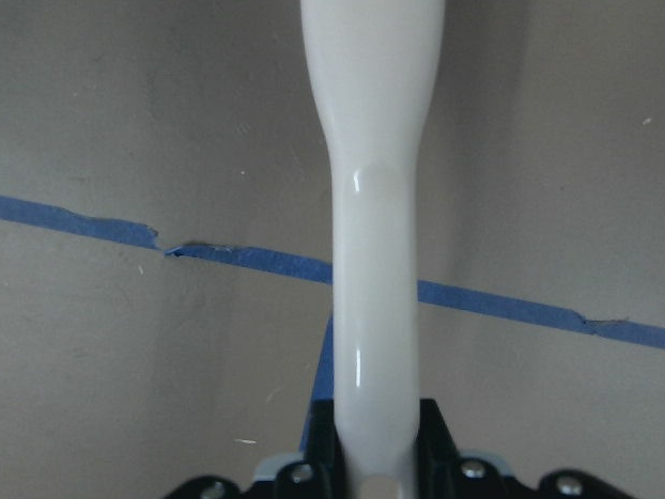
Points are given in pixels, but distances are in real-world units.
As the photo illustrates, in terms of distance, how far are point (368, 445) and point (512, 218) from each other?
4.73 inches

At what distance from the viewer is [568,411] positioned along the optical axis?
0.759 ft

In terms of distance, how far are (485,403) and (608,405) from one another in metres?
0.059

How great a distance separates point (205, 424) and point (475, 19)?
0.209 meters

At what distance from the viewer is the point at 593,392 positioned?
22.9cm

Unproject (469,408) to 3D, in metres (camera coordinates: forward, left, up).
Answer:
(0.231, -0.064, -0.075)

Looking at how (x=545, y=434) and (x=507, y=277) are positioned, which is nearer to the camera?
(x=507, y=277)

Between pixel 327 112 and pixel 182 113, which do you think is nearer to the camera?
pixel 327 112

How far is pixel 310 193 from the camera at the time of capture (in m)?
0.204

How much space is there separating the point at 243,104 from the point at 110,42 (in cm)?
5.5

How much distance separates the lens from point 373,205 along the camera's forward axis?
0.433ft

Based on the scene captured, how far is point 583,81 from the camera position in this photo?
0.193 m

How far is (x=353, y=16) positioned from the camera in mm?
129

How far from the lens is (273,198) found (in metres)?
0.205

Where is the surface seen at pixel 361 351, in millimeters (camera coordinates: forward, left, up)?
(132, -8, -27)

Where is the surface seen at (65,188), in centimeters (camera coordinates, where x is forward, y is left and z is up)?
(20.4, 10.9, 2.5)

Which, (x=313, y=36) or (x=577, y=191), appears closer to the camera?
(x=313, y=36)

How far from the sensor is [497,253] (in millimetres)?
211

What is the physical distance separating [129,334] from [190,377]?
1.30 inches

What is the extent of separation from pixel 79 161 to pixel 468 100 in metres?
0.158

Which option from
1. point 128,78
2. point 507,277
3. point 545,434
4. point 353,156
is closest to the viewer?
point 353,156

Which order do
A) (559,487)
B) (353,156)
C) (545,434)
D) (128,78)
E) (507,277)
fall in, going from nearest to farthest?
(559,487)
(353,156)
(128,78)
(507,277)
(545,434)

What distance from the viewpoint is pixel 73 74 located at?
193 mm
